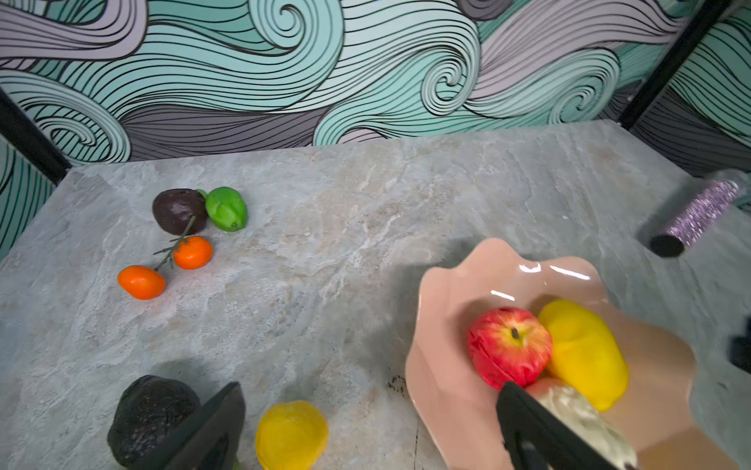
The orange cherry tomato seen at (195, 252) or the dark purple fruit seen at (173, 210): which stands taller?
The dark purple fruit.
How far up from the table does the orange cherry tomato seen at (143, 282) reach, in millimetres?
42 mm.
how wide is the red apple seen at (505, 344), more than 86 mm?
No.
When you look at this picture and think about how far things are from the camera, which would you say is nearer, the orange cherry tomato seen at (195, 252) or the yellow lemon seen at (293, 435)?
The yellow lemon.
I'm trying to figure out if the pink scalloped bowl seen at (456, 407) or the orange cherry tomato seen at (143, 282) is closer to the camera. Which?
The pink scalloped bowl.
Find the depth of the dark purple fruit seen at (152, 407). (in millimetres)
205 mm.
